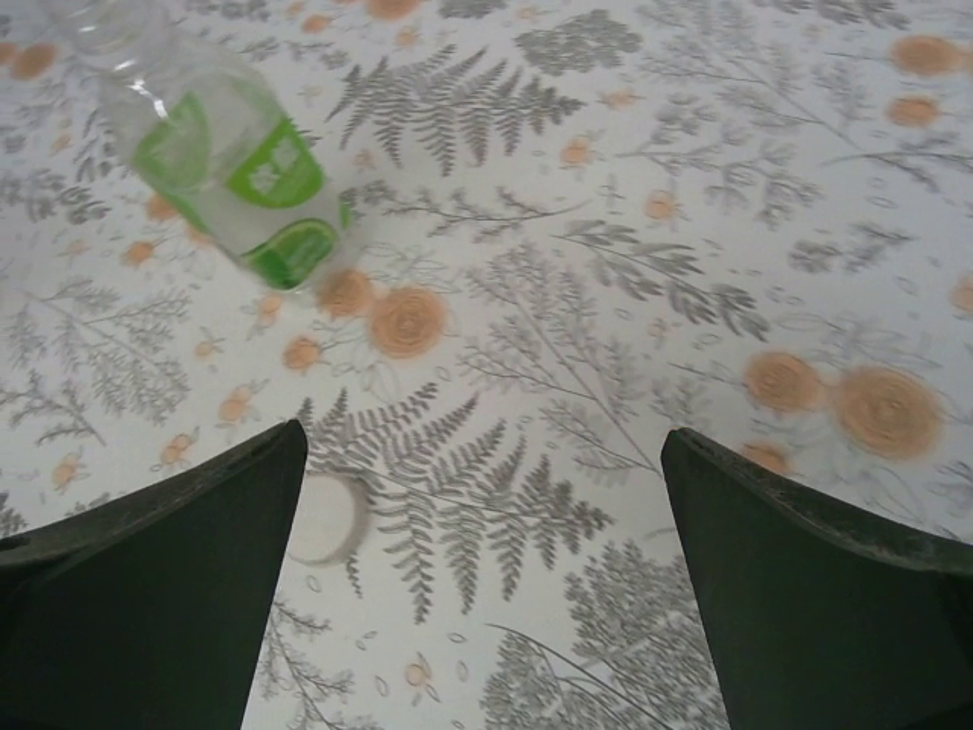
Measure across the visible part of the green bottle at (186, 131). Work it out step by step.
Real size ≈ 5.9 cm
Edges: (144, 179), (247, 65)
Size in the image = sqrt((247 - 144)^2 + (179 - 65)^2) = 154 px
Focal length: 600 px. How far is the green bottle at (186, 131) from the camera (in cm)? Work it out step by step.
Distance from the camera = focal length * real size / size in the image = 600 * 5.9 / 154 = 23.0 cm
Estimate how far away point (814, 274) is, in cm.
27.2
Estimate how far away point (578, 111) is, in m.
0.34
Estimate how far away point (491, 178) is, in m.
0.33
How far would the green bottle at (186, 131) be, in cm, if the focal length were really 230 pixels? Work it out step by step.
Distance from the camera = focal length * real size / size in the image = 230 * 5.9 / 154 = 8.8 cm
